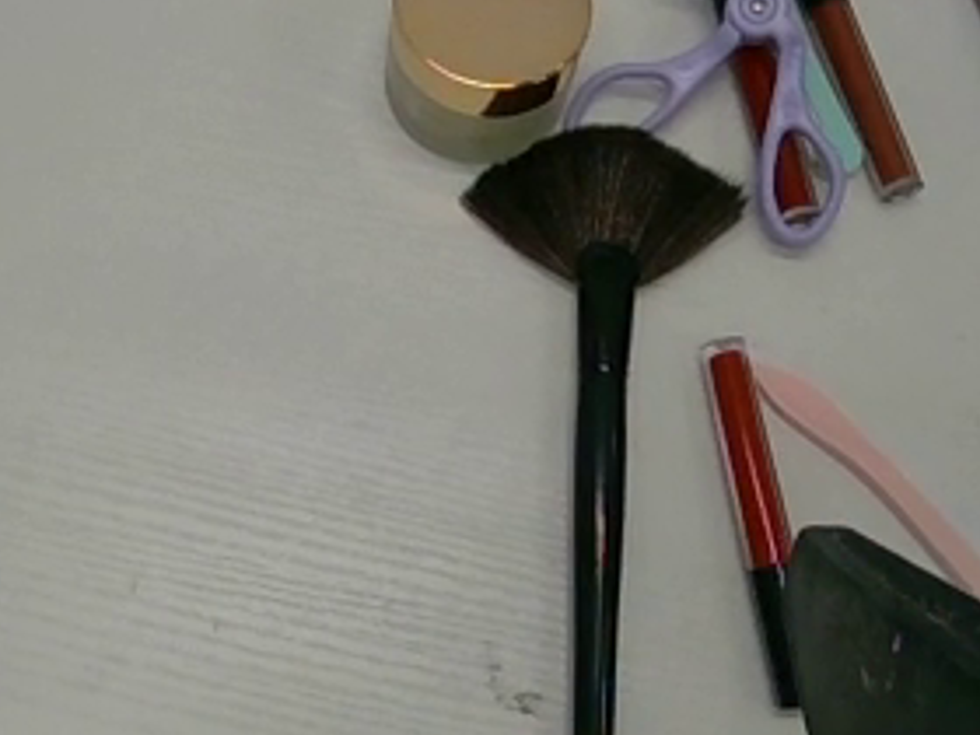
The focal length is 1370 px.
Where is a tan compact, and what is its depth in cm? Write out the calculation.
Location: (491, 1)
Opposite edges: (393, 31), (581, 48)
Size in pixels = √((581 - 393)² + (48 - 31)²) = 189 px
Physical size ≈ 5.1 cm
Depth = focal length · physical size / size in pixels = 1370 · 5.1 / 189 = 37.0 cm
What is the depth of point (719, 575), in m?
0.376
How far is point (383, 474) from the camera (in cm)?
37.7
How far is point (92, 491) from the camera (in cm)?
37.0
